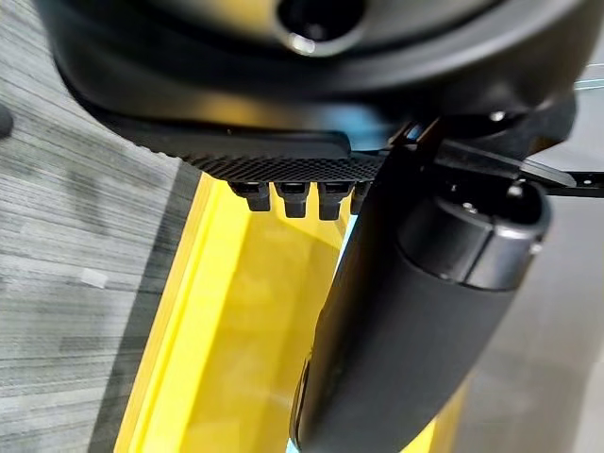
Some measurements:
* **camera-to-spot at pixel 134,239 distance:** 59.0 centimetres.
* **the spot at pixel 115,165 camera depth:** 54.5 centimetres.
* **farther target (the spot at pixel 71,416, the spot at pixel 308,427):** The spot at pixel 71,416.
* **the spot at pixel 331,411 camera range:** 8.8 centimetres.
